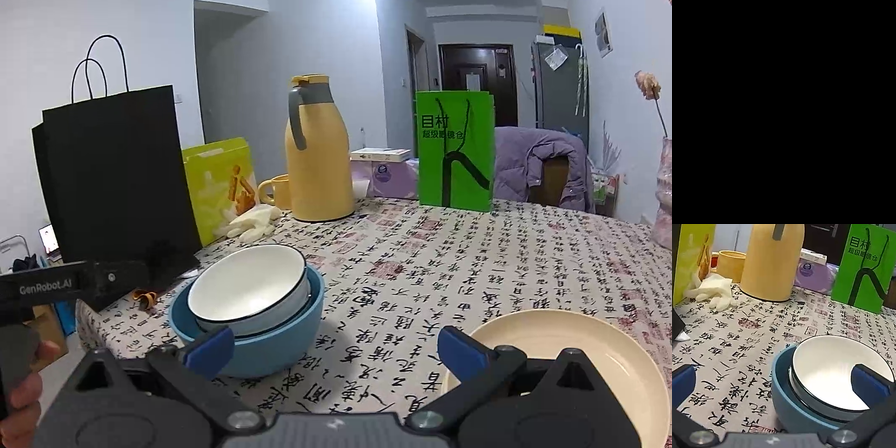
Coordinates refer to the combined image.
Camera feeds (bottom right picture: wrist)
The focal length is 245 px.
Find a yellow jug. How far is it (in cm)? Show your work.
Pixel: (773, 249)
Endpoints: (750, 233), (802, 245)
Span in pixels = sqrt((802 - 750)^2 + (245 - 233)^2) = 53 px
True span: about 14.1 cm
Distance from the camera = focal length * true span / span in pixels = 245 * 14.1 / 53 = 65.2 cm
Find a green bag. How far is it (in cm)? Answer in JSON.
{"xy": [868, 267], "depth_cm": 74.2}
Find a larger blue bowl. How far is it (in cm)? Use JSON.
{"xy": [791, 404], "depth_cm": 19.8}
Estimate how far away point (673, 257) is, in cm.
42.5
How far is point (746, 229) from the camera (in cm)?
300.9
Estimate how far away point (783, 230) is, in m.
0.558
